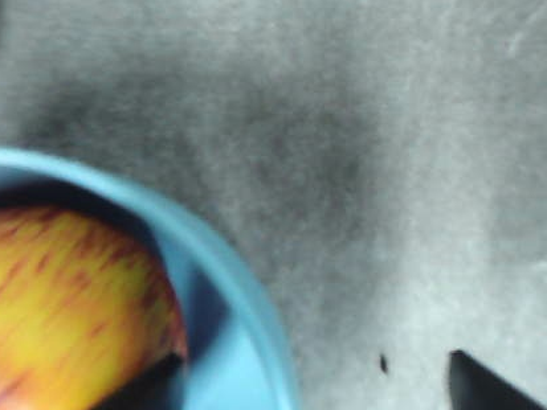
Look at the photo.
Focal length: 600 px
Query: What distance is the surface at [436, 336] from the camera at?
Result: 15.6 centimetres.
Query: distance camera the bowl seen at [237, 401]
Result: 15.2 centimetres from the camera.
Query: Along the camera's optical axis, how much farther is the surface at [309, 139] than the apple seen at [12, 296]?
Result: Close to 4.7 centimetres.
Query: Which of these is closer to the viewer: the surface at [289, 258] or the surface at [74, 400]?
Result: The surface at [74, 400], I think.
Query: For the log: distance between the apple seen at [12, 296] and the bowl seen at [237, 401]?
Result: Approximately 6.5 centimetres.
Query: How far does the surface at [65, 36] lie from the point of view of this shot?
Result: The depth is 17.1 centimetres.
Query: nearer the camera? the surface at [298, 89] or the surface at [82, 179]
Result: The surface at [82, 179] is closest.
